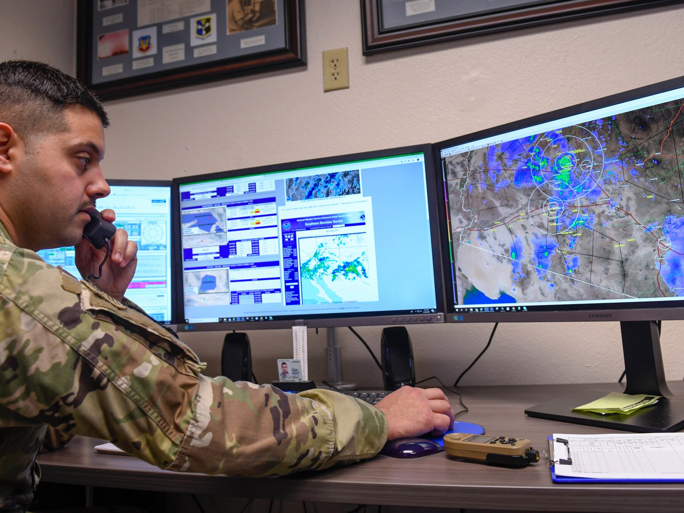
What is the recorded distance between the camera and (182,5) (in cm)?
167

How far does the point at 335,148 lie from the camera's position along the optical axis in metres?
1.51

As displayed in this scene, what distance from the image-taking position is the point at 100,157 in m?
0.83

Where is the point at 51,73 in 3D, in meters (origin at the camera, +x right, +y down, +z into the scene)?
(-0.45, -0.28, 0.79)

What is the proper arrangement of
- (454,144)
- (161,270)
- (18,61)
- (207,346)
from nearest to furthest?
(18,61), (454,144), (161,270), (207,346)

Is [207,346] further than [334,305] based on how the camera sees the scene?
Yes

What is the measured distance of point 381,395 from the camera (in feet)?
3.27

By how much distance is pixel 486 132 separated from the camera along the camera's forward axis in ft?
3.47

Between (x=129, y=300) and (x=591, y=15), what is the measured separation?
1.29 meters

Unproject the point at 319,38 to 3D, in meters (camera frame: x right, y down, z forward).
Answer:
(-0.07, -0.65, 1.54)

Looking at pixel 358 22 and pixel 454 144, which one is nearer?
pixel 454 144

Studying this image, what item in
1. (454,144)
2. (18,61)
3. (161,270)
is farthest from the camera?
(161,270)

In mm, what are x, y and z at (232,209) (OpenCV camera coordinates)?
(-277, -118, 1301)

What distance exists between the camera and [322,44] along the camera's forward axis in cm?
154

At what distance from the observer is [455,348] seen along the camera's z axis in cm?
136

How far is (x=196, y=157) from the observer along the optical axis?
1.66 metres

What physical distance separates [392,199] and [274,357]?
62cm

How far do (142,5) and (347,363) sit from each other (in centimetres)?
135

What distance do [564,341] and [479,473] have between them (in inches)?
30.7

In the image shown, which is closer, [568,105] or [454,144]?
[454,144]

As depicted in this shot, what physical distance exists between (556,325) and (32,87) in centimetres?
120

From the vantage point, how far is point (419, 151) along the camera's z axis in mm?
1159

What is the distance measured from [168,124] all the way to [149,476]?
4.24 feet
